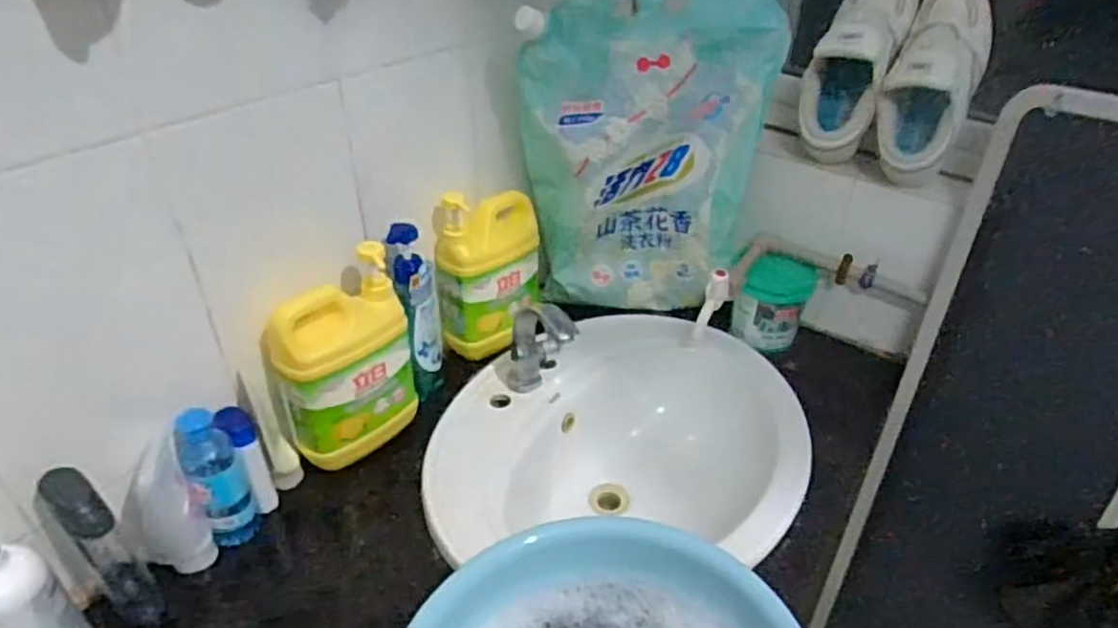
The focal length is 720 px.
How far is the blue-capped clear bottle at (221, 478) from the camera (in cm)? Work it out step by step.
Endpoints: (185, 410), (248, 542)
Physical span ≈ 14.7 cm
Span in the image = sqrt((248 - 185)^2 + (542 - 410)^2) = 146 px
Distance = focal length * physical span / span in the image = 720 * 14.7 / 146 = 72.5 cm
